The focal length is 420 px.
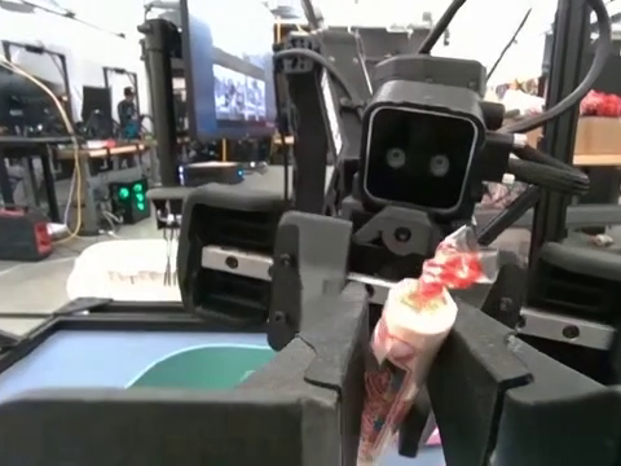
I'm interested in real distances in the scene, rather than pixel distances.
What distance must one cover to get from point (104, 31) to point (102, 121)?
0.964 metres

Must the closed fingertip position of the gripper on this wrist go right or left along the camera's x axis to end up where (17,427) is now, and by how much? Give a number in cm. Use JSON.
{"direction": "left", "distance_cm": 4.7}

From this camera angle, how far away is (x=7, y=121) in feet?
12.773

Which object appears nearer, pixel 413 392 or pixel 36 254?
pixel 413 392

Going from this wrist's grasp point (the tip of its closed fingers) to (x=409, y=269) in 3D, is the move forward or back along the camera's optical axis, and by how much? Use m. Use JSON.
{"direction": "forward", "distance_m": 0.062}

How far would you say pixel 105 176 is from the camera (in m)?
4.401

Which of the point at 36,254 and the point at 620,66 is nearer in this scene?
the point at 620,66

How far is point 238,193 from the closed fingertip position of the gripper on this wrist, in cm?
9.6

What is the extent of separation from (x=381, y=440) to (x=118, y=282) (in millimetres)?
1839

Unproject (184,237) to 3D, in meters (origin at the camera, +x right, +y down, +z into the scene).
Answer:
(-0.052, 0.002, 0.183)

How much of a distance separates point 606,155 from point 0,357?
8.458 feet

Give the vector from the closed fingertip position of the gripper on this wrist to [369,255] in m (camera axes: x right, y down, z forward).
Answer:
(0.003, -0.011, 0.067)

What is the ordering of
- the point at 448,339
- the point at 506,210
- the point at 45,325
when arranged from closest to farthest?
the point at 448,339 < the point at 506,210 < the point at 45,325

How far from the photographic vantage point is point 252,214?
7.30 inches

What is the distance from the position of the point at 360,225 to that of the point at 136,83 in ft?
17.520

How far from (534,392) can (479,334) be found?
0.79 inches

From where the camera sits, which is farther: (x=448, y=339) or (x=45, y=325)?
(x=45, y=325)

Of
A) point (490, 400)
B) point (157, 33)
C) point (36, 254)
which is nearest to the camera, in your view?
point (490, 400)

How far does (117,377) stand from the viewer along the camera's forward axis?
0.546m

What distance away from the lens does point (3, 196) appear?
12.735 feet

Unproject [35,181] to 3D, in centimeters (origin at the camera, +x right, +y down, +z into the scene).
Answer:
(-245.9, -46.0, 403.9)

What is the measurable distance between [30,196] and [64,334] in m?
3.967

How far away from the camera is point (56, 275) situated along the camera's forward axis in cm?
340.9

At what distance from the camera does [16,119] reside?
12.899ft

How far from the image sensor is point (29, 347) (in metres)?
0.612

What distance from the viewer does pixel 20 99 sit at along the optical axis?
3947 mm

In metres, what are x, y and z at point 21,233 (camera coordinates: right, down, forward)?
(-2.316, 0.006, 3.622)
